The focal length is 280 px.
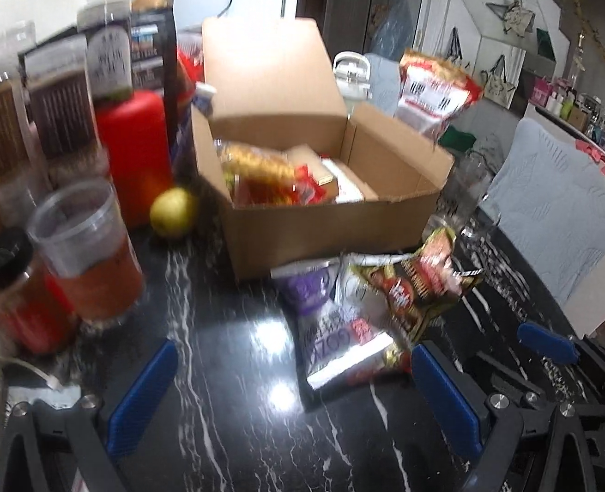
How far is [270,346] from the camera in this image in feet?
0.746

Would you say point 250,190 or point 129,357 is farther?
point 250,190

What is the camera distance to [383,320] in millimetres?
213

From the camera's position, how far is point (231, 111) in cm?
37.8

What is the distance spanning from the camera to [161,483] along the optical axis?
126 millimetres

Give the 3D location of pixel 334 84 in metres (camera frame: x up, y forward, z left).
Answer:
(0.286, 0.444, -0.058)

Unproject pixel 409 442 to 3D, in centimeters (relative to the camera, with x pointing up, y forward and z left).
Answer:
(-15.3, 17.2, -8.7)

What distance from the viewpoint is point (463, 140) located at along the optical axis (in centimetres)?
187.4

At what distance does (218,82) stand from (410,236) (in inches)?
14.24

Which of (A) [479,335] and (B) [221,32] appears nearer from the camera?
(A) [479,335]

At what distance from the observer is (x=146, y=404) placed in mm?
75

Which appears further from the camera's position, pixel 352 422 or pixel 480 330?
pixel 480 330

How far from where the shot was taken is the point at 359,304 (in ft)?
0.745

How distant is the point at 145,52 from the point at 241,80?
0.535 ft

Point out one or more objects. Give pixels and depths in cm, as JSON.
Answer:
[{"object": "red canister", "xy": [136, 144], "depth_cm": 24.5}, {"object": "yellow fruit", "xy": [173, 218], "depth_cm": 27.4}, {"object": "purple bag", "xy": [325, 316], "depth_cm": 19.9}, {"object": "open cardboard box", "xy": [330, 228], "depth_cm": 26.1}]

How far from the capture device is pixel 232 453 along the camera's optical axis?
0.512ft

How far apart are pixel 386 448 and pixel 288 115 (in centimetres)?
44.1

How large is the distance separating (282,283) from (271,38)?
17.76 inches
